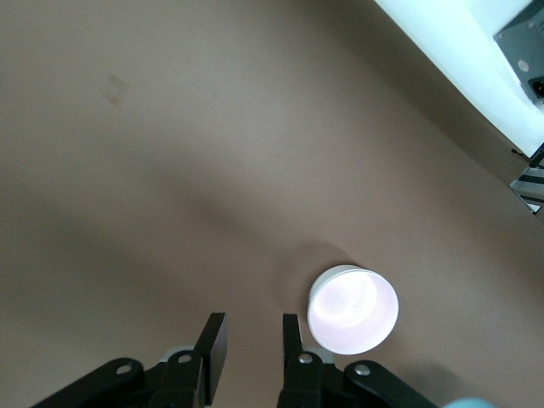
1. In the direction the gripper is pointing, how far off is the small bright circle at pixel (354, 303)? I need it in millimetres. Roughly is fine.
291mm
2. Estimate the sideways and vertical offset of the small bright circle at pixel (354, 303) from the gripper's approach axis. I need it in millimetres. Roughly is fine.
right 121mm and down 99mm
